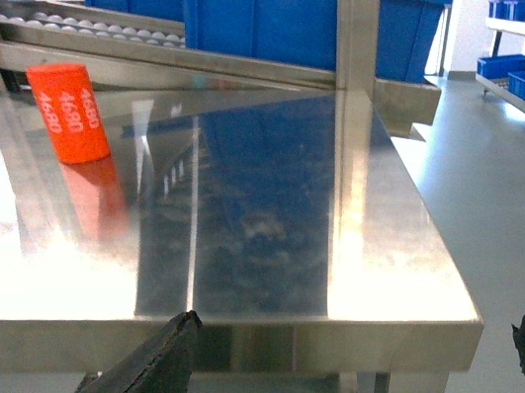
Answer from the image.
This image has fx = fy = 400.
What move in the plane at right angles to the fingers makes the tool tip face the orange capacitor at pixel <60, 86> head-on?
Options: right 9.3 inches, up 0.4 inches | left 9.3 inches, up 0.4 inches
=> left 9.3 inches, up 0.4 inches
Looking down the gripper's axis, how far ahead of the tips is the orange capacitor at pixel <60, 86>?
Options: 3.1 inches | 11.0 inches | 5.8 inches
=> 11.0 inches
